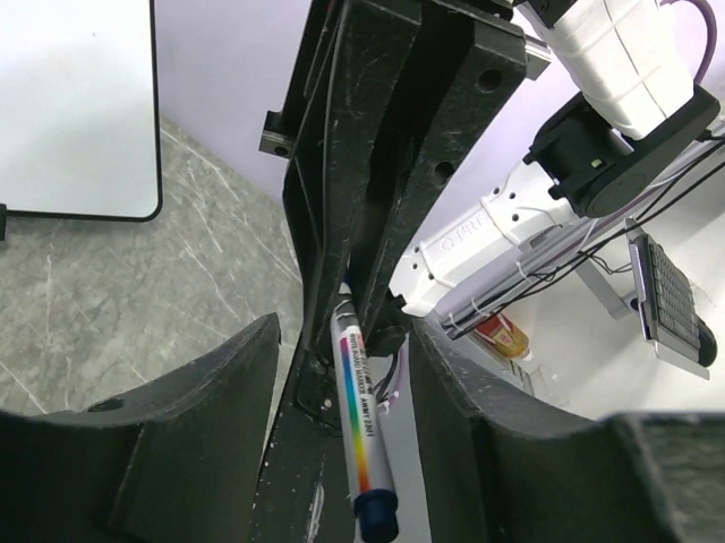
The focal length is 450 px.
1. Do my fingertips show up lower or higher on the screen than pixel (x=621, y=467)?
Higher.
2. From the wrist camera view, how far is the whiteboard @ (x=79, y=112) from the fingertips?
40.8cm.
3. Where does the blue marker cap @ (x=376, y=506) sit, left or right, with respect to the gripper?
Right.
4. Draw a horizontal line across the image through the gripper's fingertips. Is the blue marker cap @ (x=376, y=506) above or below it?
Below.
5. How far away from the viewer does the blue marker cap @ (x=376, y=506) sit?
9.8cm.
